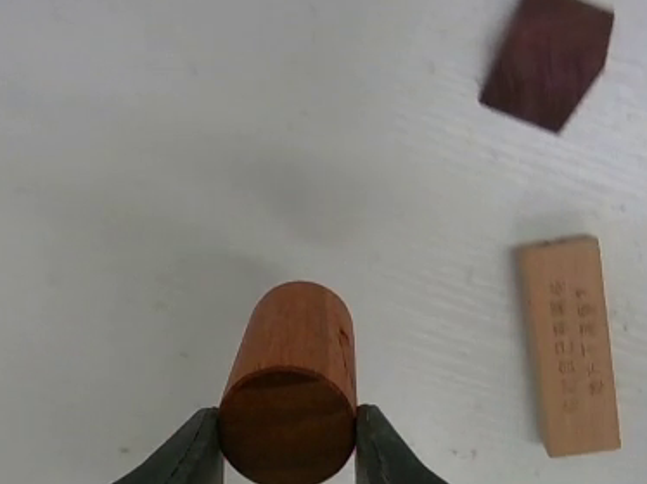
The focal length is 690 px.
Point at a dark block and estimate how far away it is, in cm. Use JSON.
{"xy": [550, 56], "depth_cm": 20.4}
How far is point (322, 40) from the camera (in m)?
0.228
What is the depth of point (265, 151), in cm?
23.9
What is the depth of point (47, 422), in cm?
27.4
